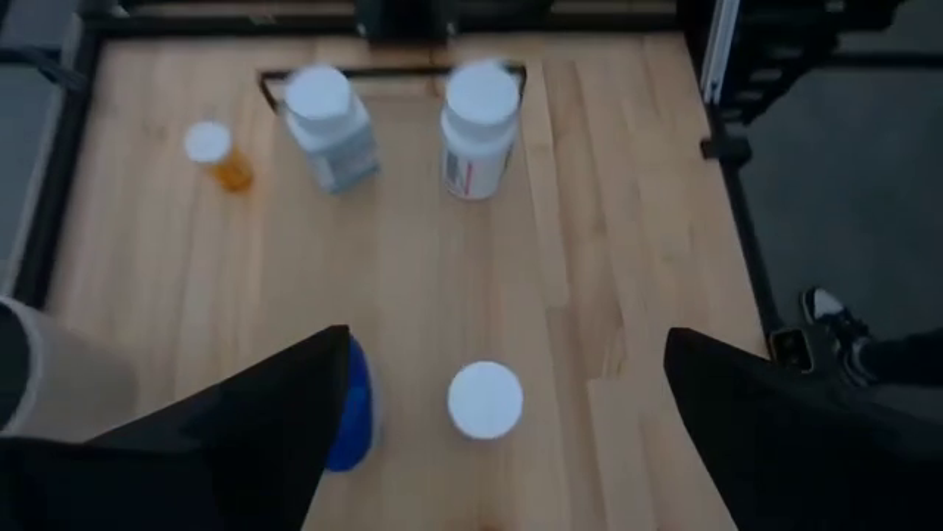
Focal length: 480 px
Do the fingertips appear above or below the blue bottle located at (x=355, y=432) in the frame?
Above
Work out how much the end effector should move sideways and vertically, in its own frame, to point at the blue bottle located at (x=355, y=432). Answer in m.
Left 0.067 meters and down 0.094 meters
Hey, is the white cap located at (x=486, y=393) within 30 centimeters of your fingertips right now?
Yes
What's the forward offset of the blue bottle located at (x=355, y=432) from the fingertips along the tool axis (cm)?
8.9 centimeters
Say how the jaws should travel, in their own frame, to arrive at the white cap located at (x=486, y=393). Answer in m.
Left 0.004 meters, down 0.086 meters and forward 0.109 meters
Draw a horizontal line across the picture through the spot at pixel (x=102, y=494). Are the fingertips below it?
No
